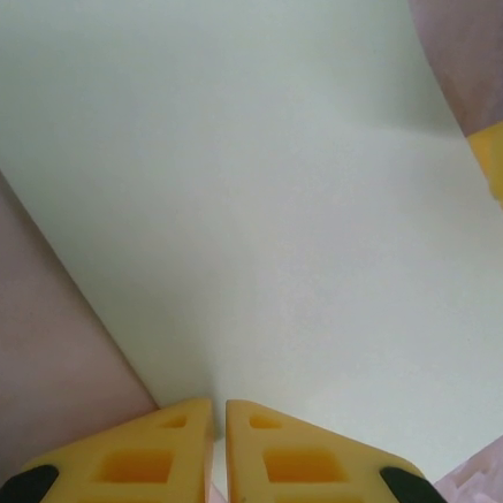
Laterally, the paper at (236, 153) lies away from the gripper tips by 0.3 cm right.
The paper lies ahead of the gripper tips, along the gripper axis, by 1.5 cm.
